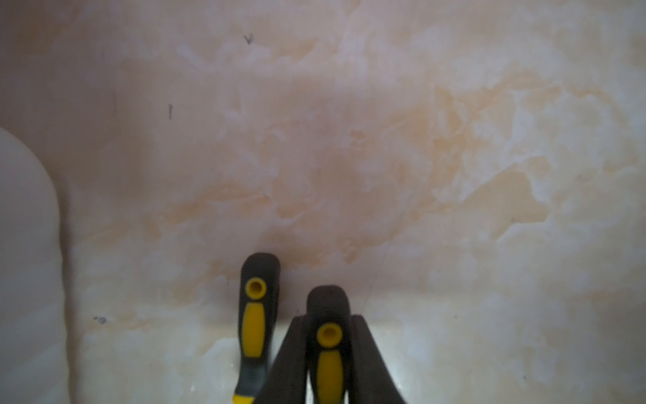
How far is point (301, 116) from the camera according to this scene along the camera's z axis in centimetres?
10.7

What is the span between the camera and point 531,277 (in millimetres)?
112

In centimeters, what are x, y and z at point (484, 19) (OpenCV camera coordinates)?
(7.6, -8.2, 10.9)

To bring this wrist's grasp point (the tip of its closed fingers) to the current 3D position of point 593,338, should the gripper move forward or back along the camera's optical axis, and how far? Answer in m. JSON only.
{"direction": "forward", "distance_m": 0.019}

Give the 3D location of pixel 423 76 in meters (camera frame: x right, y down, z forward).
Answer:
(0.047, -0.055, 0.109)

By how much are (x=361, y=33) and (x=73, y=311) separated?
0.589ft

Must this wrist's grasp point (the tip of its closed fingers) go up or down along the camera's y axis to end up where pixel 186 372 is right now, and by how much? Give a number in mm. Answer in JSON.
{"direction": "down", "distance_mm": 26}

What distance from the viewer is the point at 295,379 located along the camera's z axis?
58 mm

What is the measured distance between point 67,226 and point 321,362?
0.126 m

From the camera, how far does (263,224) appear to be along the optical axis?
107 millimetres

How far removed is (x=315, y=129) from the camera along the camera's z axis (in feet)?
0.351

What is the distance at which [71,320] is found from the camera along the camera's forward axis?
4.07 inches

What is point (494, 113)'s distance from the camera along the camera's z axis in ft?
0.362

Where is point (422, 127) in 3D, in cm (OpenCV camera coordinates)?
(4.6, -3.2, 10.9)

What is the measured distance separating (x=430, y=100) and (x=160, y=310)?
0.157 metres

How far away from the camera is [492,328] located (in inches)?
4.40

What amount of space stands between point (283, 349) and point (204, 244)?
6.2 cm

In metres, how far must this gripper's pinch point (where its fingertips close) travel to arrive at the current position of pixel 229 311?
0.047

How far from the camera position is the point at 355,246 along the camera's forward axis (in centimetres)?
10.8

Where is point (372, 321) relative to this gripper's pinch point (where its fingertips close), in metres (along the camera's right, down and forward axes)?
(0.022, 0.004, 0.014)

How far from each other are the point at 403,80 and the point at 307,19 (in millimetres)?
53

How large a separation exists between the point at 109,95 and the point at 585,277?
0.795 ft
